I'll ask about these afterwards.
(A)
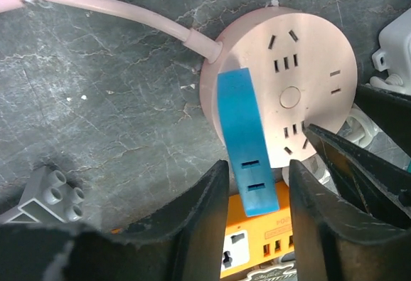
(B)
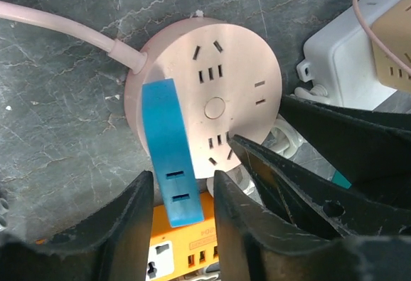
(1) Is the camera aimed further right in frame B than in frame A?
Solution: Yes
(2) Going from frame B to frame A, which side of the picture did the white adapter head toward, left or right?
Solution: Right
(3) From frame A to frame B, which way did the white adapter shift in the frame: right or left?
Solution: Left
